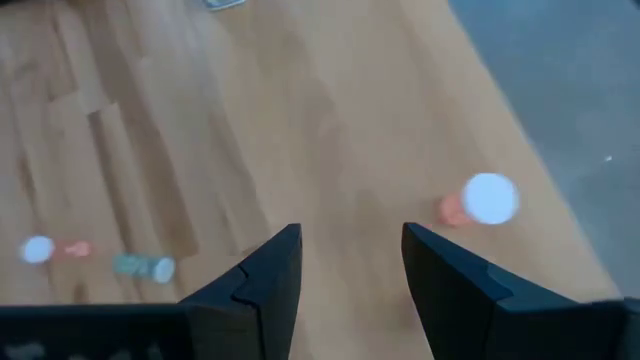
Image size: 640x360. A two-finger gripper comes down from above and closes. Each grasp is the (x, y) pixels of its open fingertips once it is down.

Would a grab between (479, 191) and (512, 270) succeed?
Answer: No

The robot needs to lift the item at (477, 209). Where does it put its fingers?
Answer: [[452, 168], [483, 244]]

